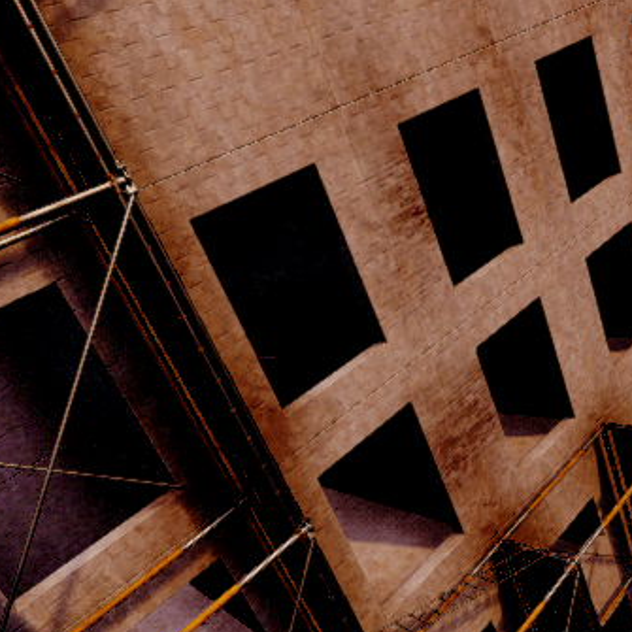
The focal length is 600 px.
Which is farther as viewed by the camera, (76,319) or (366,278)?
(366,278)

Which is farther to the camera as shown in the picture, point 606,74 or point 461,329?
point 606,74

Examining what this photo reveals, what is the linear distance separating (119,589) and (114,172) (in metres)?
4.78

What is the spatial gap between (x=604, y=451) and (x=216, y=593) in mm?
9179

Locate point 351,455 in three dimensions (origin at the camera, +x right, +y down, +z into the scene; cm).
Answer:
(82, 320, 1331)

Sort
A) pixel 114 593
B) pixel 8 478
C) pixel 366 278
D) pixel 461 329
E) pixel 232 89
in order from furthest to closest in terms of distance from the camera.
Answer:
pixel 8 478 → pixel 461 329 → pixel 366 278 → pixel 232 89 → pixel 114 593

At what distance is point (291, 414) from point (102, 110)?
4.41 metres

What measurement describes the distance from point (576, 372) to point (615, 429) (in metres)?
1.57

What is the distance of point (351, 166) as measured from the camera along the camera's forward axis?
943 centimetres

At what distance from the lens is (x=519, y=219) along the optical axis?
1174 centimetres

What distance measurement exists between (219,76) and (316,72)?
5.13ft

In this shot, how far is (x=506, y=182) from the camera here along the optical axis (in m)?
11.5

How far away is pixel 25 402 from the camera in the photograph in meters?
13.9

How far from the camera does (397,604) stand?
377 inches

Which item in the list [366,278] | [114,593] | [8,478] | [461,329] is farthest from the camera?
[8,478]

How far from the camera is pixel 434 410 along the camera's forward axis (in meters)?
10.2

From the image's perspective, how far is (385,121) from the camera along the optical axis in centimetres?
988

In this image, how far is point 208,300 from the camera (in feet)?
26.1

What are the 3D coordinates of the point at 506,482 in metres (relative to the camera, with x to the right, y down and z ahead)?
(3.71, 3.25, 11.26)

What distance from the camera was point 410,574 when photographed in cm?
1073

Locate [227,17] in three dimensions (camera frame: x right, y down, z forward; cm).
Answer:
(-111, -371, 838)

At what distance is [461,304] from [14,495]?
1077 centimetres

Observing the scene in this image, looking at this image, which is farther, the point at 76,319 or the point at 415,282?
the point at 415,282
